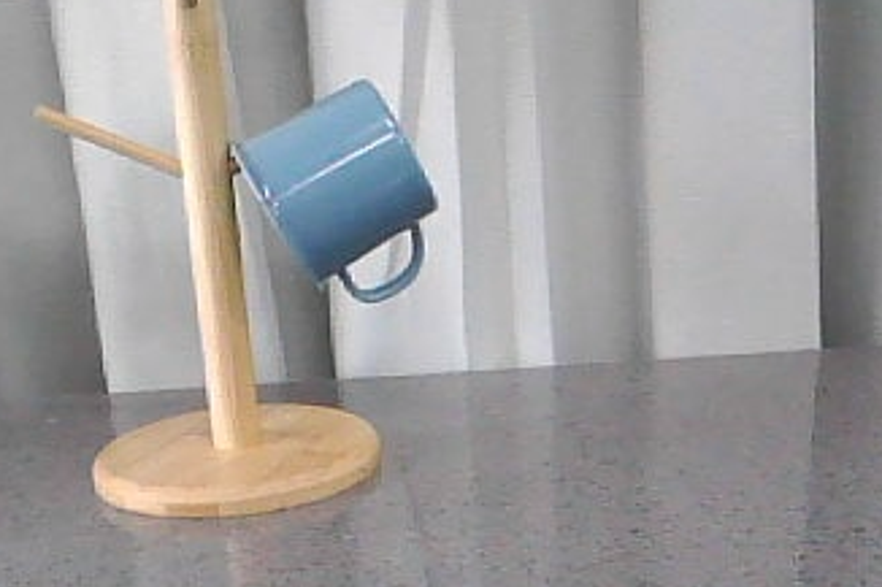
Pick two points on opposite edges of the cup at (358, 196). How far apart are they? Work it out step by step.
Actual span ~ 6.6 cm
Edge pixels: (282, 237), (418, 165)
Span in pixels = sqrt((418 - 282)**2 + (237 - 165)**2) = 154 px
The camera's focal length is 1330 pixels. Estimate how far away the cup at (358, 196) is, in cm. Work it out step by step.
Distance = focal length * actual span / span in pixels = 1330 * 6.6 / 154 = 57.0 cm
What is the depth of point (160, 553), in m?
0.522
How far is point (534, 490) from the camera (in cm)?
56.8
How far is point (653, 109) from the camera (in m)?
0.711
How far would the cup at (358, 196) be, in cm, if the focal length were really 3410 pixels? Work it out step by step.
Distance = focal length * actual span / span in pixels = 3410 * 6.6 / 154 = 146.1 cm
